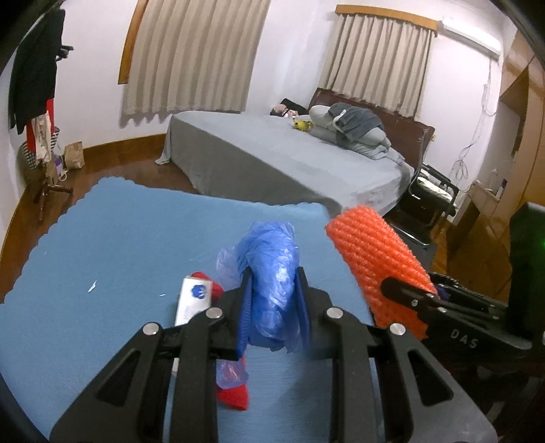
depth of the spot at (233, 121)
Looks like 1.49 m.

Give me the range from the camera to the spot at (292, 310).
The camera is 0.10 m from the spot at (292, 310).

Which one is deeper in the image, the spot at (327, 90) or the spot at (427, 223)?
the spot at (327, 90)

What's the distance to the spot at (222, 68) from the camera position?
I'd say 1.94 m.

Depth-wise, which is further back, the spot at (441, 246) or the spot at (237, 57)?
The farther one is the spot at (237, 57).

